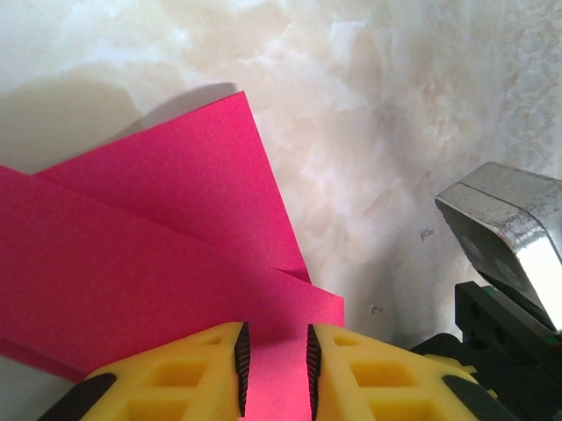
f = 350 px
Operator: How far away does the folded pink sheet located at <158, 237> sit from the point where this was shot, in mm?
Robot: Measured from the camera, the folded pink sheet located at <158, 237> is 74 mm away.
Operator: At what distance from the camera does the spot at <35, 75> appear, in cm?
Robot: In camera coordinates, the spot at <35, 75> has a depth of 6.0 cm.
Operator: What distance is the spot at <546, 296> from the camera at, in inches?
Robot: The spot at <546, 296> has a depth from the camera of 3.6 in.
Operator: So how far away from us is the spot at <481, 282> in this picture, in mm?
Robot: Relative to the camera, the spot at <481, 282> sits at a depth of 241 mm.
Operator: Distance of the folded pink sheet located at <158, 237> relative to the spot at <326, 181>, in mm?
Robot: As the crow flies, the spot at <326, 181> to the folded pink sheet located at <158, 237> is 62 mm.
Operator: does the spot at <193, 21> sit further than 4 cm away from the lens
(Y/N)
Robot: Y.
